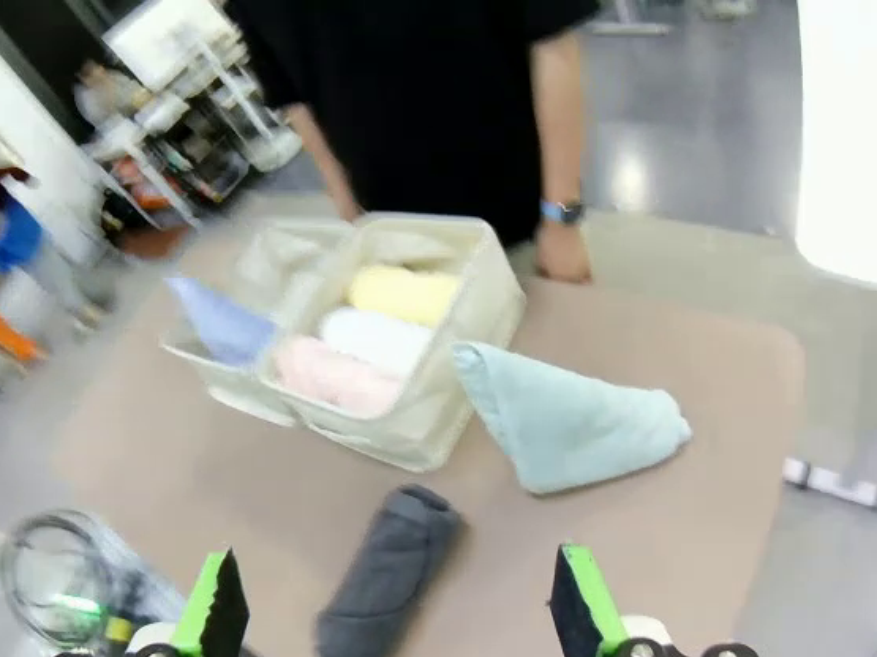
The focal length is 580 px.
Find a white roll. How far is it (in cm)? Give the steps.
Pixel: (378, 335)
Endpoints: (362, 360), (384, 314)
Size in the image = sqrt((384 - 362)^2 + (360 - 314)^2) = 51 px
Physical size: about 6.4 cm
Depth = focal length * physical size / size in the image = 580 * 6.4 / 51 = 72.8 cm
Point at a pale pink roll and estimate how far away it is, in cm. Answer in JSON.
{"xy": [327, 371], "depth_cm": 69.6}
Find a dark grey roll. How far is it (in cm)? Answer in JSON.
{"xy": [387, 577], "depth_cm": 54.6}
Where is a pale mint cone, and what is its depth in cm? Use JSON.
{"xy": [569, 419], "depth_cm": 51.8}
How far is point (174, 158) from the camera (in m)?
2.857
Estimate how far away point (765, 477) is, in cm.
50.2
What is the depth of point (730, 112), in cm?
200.3
